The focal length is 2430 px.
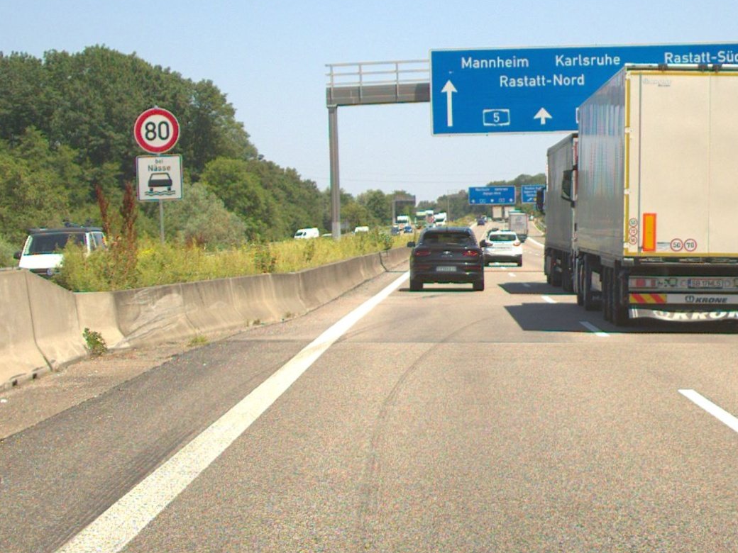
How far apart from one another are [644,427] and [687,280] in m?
16.4

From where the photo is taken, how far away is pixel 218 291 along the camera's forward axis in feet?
121

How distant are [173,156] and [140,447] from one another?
22999mm

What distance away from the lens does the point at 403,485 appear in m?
14.9

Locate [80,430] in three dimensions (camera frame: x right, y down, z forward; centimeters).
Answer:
(-221, 118, 1879)

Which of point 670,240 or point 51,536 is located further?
point 670,240

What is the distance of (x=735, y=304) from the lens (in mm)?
35259

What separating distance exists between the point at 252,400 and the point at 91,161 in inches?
739

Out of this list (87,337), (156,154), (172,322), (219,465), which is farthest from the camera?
(156,154)

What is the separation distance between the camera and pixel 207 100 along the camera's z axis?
40144mm

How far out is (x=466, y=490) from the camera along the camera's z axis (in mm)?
14560

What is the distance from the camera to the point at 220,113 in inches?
1583

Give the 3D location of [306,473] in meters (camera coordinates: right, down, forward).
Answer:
(-0.40, 1.25, 15.60)

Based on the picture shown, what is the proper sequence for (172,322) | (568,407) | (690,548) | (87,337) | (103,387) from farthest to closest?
(172,322), (87,337), (103,387), (568,407), (690,548)

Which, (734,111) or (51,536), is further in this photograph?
(734,111)

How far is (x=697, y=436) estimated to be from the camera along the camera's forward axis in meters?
18.3

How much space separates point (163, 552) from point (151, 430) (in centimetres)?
723

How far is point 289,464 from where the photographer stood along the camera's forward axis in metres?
16.2

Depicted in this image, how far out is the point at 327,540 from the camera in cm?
1220

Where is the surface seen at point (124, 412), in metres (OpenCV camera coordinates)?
(-2.08, 1.15, 20.76)

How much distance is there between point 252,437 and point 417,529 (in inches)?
223

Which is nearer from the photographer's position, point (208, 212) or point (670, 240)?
point (670, 240)

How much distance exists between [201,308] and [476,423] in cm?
1636
